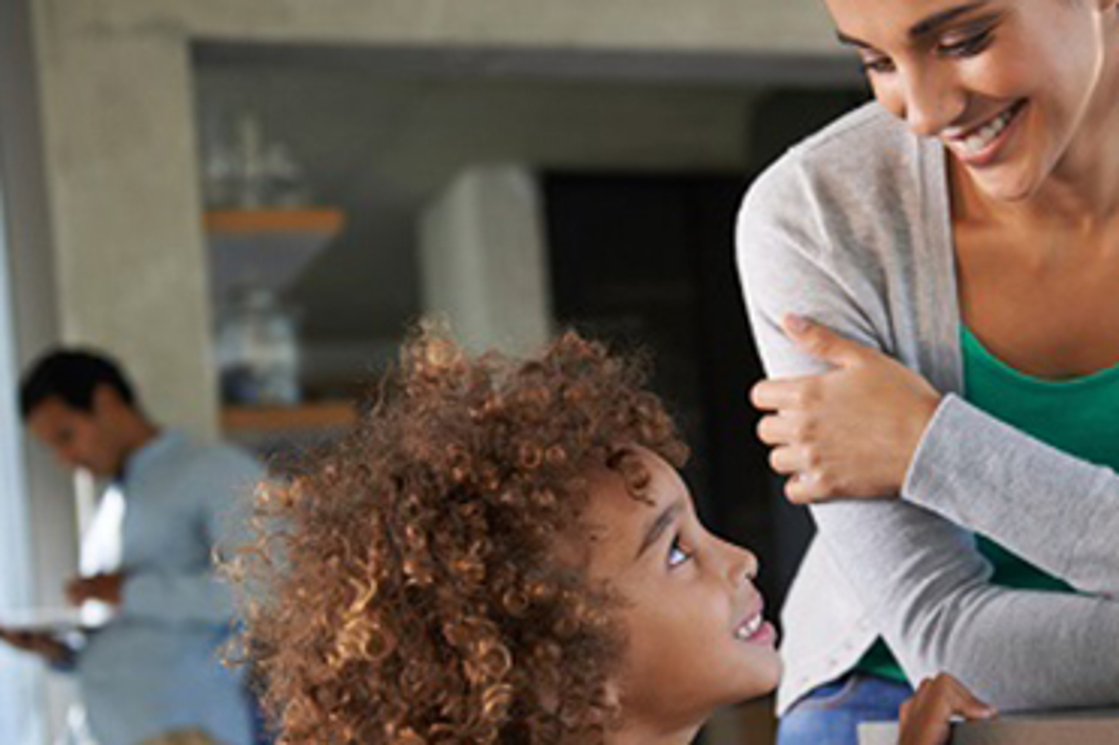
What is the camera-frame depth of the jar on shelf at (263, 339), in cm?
478.1
